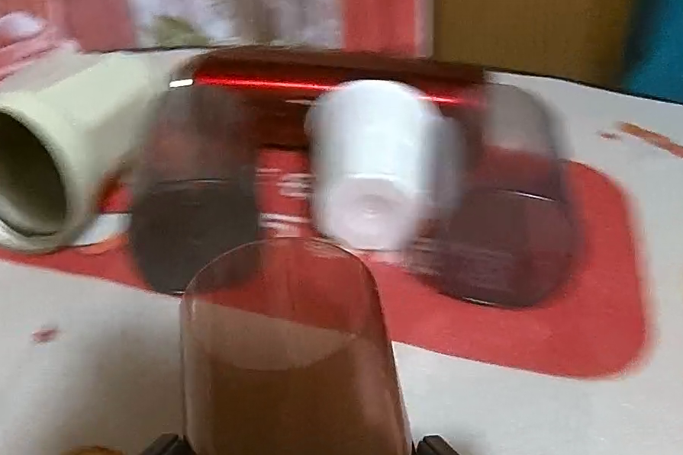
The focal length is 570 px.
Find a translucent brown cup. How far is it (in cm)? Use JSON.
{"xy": [297, 427], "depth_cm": 11.5}
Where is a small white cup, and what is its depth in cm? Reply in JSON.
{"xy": [373, 176], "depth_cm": 22.9}
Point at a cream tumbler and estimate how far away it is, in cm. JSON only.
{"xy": [38, 168], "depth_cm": 30.4}
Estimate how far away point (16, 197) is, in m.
0.29
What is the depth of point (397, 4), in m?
0.62
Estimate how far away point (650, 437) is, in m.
0.18
